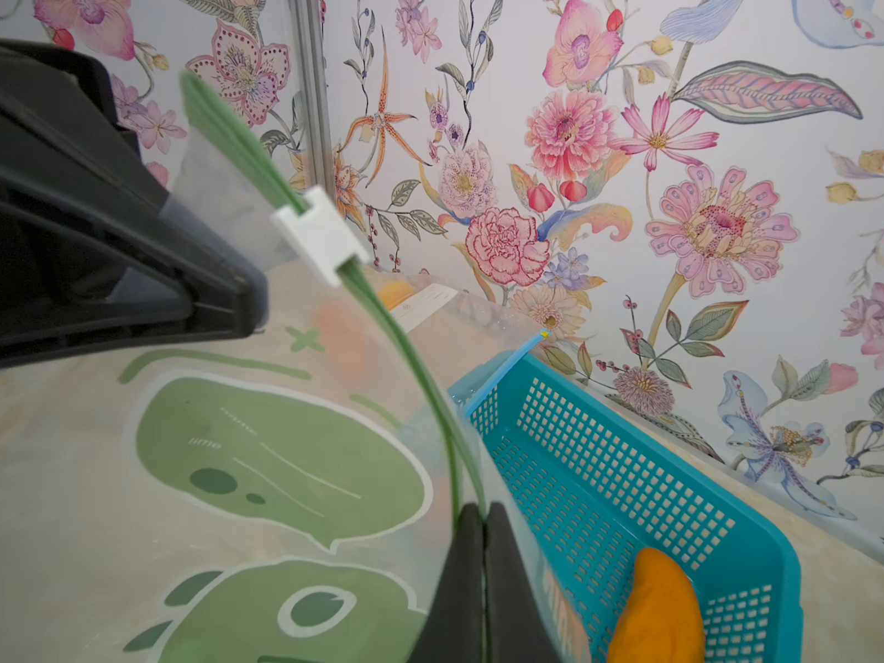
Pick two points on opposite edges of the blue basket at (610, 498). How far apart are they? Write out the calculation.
Physical size ≈ 18.0 cm
Opposite edges: (580, 614), (686, 463)
Apparent size = √((686 − 580)² + (614 − 463)²) = 184 px
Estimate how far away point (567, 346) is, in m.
0.627
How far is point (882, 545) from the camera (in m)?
0.491
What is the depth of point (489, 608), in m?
0.066
